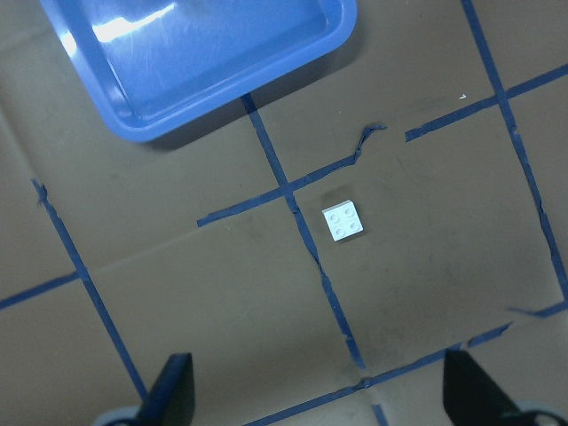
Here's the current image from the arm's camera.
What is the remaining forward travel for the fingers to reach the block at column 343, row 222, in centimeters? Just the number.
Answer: 26.8
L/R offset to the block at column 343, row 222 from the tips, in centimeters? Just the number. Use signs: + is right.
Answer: +4.7
